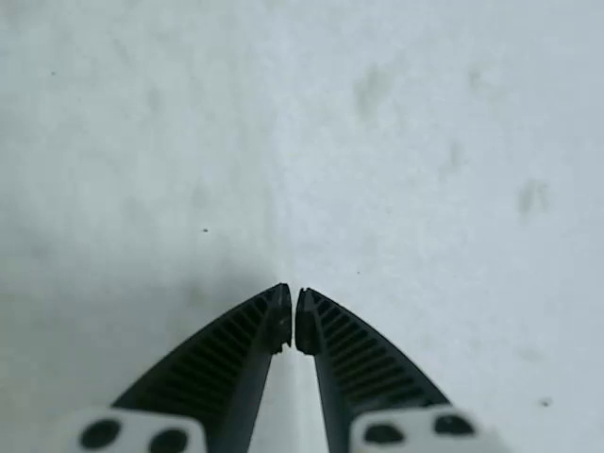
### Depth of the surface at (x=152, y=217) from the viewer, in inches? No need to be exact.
5 inches.

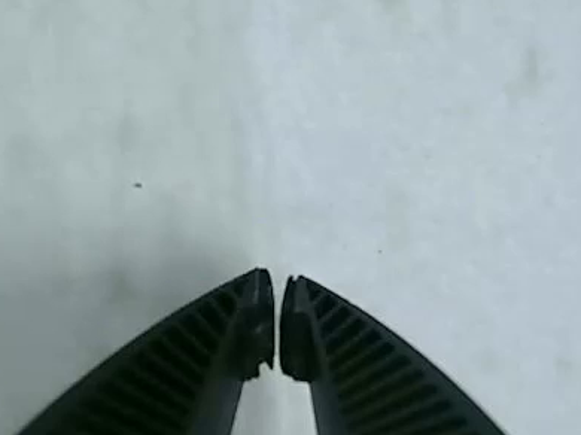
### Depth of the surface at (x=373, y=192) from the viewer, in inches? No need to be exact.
6 inches.

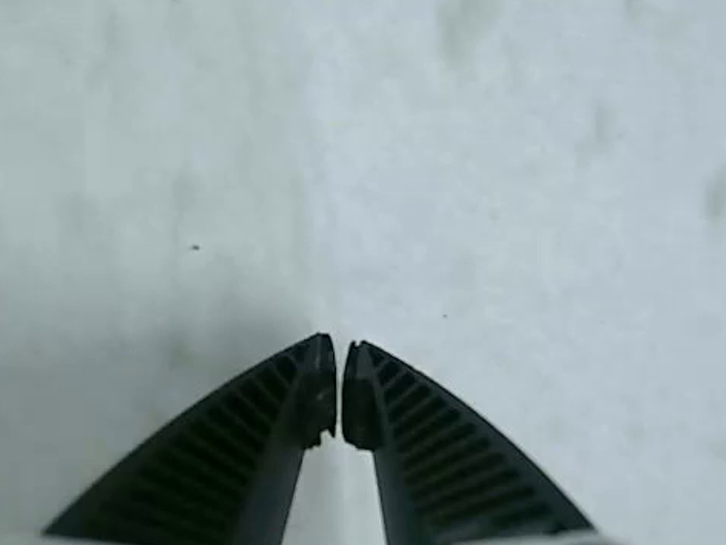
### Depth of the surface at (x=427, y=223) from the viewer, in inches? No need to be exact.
6 inches.

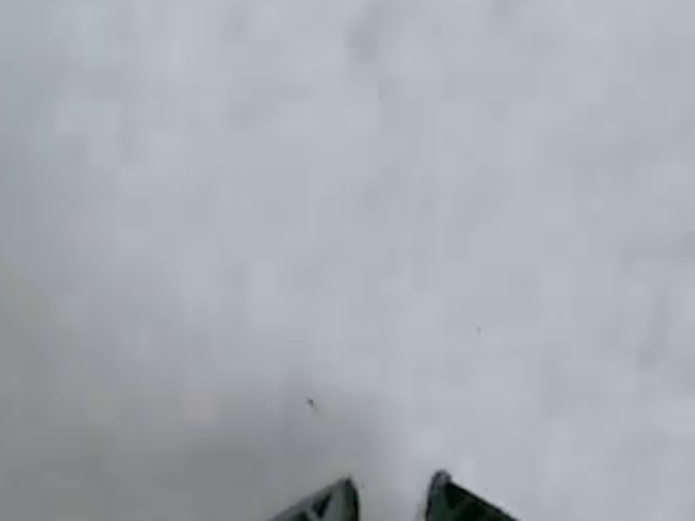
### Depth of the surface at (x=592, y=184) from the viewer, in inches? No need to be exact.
6 inches.

